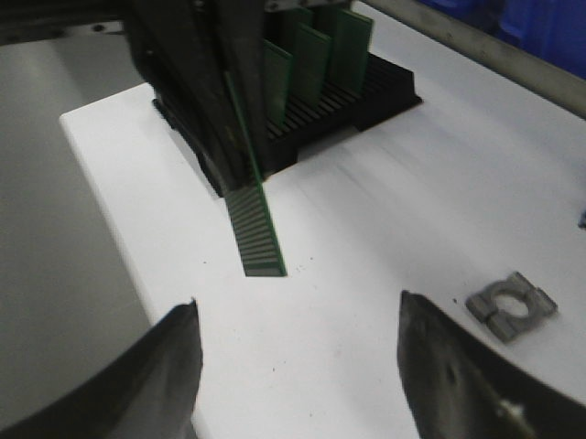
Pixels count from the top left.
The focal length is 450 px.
[request] Which one is less deep in the scene, pixel (177, 29) or pixel (266, 292)?
[reply] pixel (177, 29)
[request] Where along the depth axis is pixel (542, 311), counting from the camera?
[reply] 342 mm
[request] How far from pixel (214, 369) is pixel (282, 98)?
[reply] 270 mm
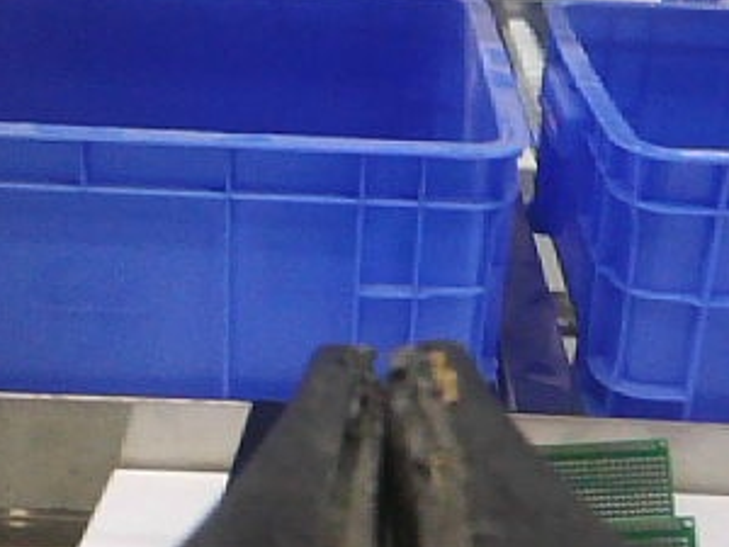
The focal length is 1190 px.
[request] Where along the depth axis is pixel (635, 280), counting from the camera?
[reply] 594 mm
[request] How far from pixel (166, 526) is pixel (334, 368)?
[reply] 474 mm
